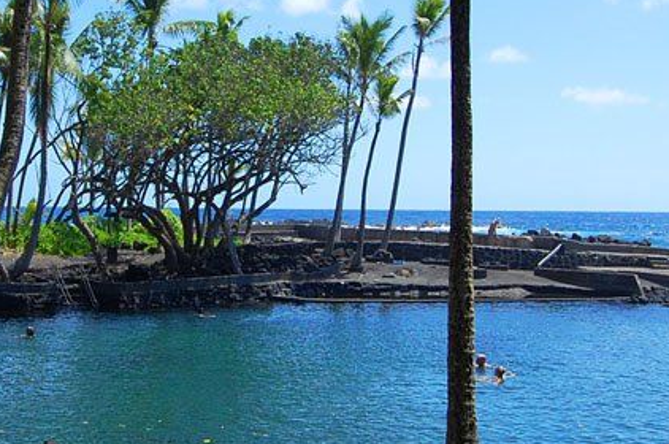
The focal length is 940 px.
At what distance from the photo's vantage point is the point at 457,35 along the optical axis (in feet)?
28.8

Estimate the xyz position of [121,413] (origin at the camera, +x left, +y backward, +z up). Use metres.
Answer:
(3.98, -17.51, -3.56)

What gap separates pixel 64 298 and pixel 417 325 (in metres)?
12.4

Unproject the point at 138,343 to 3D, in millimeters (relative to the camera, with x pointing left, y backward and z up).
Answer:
(5423, -25905, -3353)

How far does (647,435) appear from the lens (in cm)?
1745

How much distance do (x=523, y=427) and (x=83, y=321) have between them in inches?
656

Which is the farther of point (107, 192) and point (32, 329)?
point (107, 192)

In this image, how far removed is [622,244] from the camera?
190 feet

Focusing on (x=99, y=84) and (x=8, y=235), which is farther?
(x=8, y=235)

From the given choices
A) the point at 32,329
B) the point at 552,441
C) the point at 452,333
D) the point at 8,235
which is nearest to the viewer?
the point at 452,333

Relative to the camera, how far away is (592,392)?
70.1 feet

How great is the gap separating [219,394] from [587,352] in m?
11.8

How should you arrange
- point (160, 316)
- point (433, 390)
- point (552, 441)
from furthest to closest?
1. point (160, 316)
2. point (433, 390)
3. point (552, 441)

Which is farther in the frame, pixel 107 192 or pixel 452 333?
pixel 107 192

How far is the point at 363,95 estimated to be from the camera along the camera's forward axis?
45.9 meters

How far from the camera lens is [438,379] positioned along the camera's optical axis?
22.1 metres

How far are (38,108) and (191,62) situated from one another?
20.4ft

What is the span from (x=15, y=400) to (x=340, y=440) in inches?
263

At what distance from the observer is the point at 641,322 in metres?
33.9

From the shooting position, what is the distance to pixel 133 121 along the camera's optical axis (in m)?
32.0

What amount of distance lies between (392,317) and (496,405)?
1356 centimetres

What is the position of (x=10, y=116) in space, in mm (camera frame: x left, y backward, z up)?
(3272, -9198, 1059)

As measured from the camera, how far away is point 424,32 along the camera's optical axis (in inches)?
1814
